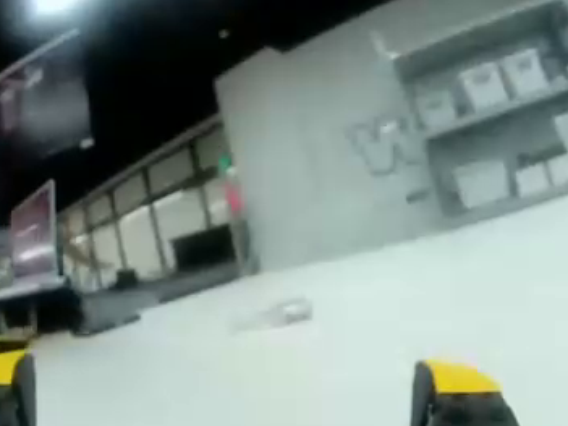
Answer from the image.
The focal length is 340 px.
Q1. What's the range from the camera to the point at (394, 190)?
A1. 2.74 meters

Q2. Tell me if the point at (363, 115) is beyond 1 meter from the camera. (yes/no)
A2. yes

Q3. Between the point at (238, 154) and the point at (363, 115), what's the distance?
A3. 1.22 meters

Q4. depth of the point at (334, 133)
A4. 2.95 meters

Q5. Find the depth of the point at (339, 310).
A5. 0.49 meters

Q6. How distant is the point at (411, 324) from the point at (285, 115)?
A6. 2.94 meters

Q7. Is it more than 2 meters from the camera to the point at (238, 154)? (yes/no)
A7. yes

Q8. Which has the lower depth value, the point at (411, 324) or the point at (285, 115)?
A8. the point at (411, 324)

